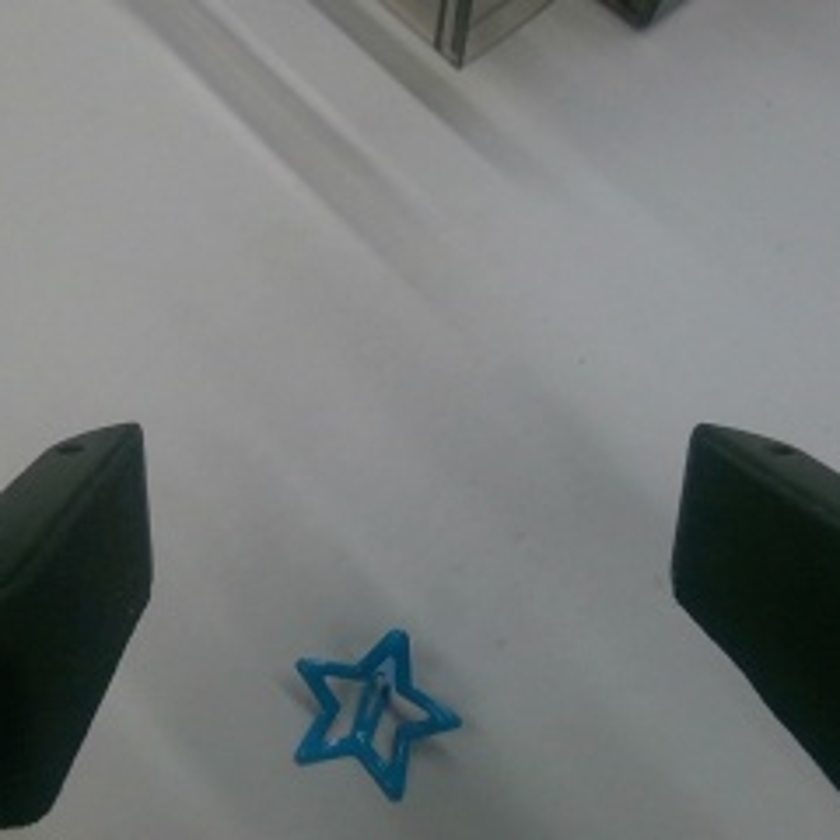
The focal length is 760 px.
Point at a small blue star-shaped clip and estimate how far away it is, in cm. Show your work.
Position in the image: (386, 673)
Opposite edges: (330, 662), (404, 781)
Apparent span = √((404 − 330)² + (781 − 662)²) = 140 px
Physical span ≈ 2.6 cm
Depth = focal length × physical span ÷ apparent span = 760 × 2.6 ÷ 140 = 14.1 cm
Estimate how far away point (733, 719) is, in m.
0.151
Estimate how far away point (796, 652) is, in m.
0.081
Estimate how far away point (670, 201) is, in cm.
19.6
